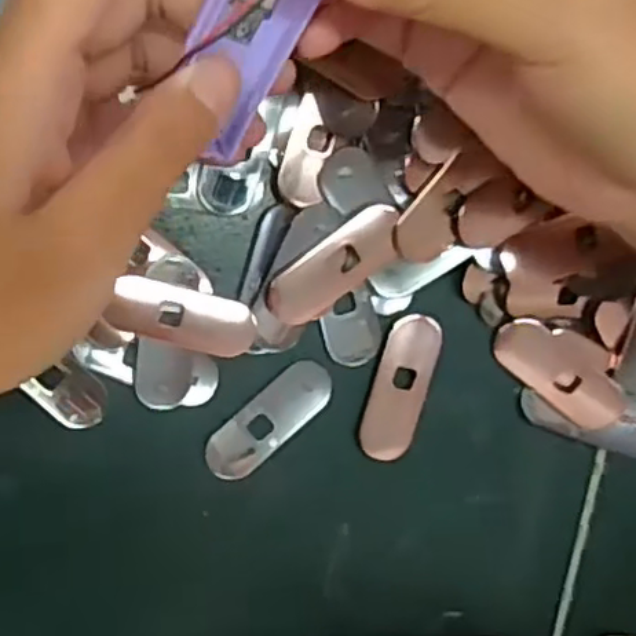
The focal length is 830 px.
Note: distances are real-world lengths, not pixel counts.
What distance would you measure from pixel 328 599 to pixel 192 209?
14.5 centimetres

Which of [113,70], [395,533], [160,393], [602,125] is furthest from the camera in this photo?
[395,533]

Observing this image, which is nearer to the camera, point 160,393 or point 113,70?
point 113,70

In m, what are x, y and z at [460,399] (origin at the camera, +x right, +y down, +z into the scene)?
(0.047, 0.029, 0.305)

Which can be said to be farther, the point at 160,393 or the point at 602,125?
the point at 160,393

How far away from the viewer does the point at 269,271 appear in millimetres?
275

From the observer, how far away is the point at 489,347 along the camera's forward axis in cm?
30.5

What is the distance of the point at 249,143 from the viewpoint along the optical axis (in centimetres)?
26.8

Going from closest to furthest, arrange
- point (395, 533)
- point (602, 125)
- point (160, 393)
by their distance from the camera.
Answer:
point (602, 125)
point (160, 393)
point (395, 533)

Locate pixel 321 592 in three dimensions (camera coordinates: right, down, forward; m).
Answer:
(0.000, 0.097, 0.298)

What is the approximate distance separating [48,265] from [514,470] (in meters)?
0.203

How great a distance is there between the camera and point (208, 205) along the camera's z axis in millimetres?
270

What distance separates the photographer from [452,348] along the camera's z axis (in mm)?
300

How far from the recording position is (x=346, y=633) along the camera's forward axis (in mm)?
300

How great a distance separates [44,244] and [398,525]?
18.1 centimetres

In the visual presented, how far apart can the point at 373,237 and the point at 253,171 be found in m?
0.044

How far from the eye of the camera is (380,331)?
11.42 inches

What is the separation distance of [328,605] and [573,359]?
0.121 m

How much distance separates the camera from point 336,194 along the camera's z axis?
0.897 feet

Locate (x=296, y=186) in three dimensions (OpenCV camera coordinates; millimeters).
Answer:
(-8, -42, 273)

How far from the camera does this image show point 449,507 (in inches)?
12.25

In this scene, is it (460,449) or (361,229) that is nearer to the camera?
(361,229)

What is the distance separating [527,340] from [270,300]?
93 millimetres
